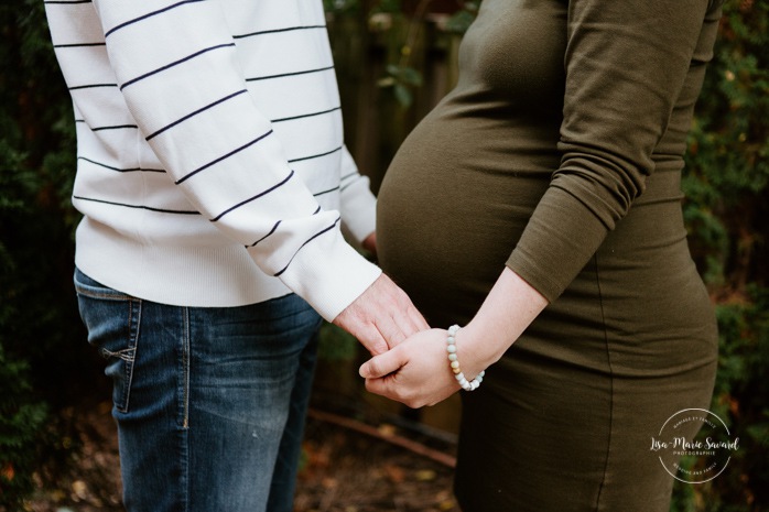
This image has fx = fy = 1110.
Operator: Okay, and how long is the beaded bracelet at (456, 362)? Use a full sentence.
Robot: Along its longest axis, the beaded bracelet at (456, 362) measures 6.5 centimeters.
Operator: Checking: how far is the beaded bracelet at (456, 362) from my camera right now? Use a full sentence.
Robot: The depth of the beaded bracelet at (456, 362) is 108.6 centimeters.
